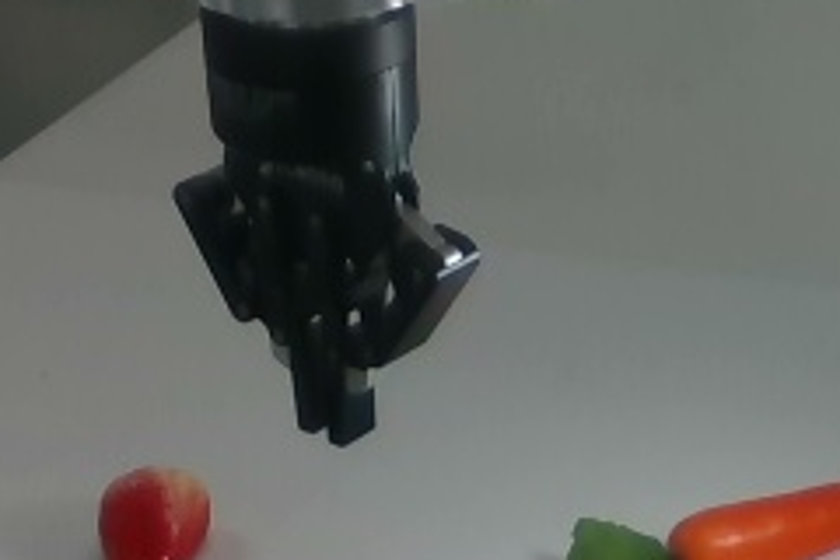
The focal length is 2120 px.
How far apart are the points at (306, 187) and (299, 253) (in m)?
0.03
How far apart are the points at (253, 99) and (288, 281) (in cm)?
8.7
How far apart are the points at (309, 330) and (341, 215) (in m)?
0.07
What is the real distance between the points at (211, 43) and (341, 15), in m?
0.05
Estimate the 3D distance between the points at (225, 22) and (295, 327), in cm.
12.5
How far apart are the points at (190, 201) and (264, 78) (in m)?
0.10
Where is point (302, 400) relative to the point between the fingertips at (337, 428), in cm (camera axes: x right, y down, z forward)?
-1.2, -1.1, -1.2
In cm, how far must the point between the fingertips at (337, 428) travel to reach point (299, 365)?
3.4
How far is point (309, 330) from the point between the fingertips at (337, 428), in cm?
4.3
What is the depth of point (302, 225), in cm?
77.3
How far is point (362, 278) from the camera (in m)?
0.80
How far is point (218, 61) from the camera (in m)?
0.74
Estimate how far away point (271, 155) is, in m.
0.74
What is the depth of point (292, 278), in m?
0.80
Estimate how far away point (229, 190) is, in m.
0.81
